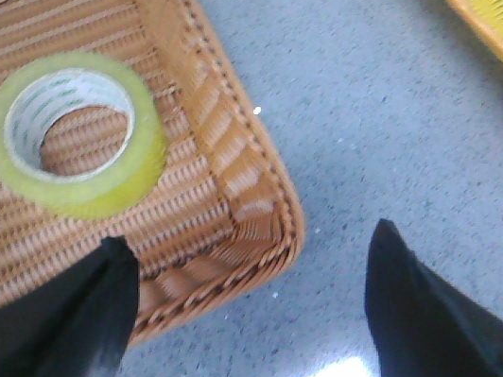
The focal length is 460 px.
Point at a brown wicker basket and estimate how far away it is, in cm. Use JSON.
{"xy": [217, 229], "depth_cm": 33.4}
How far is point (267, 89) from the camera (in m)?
0.390
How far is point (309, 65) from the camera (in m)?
0.399
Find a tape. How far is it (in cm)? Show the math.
Position in the image: (58, 84)
Edge pixels: (41, 204), (114, 61)
Apparent span = √((114 - 41)² + (204 - 61)²) = 161 px
True span ≈ 10.9 cm
Depth = focal length × true span / apparent span = 460 × 10.9 / 161 = 31.1 cm
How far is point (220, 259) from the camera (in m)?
0.302
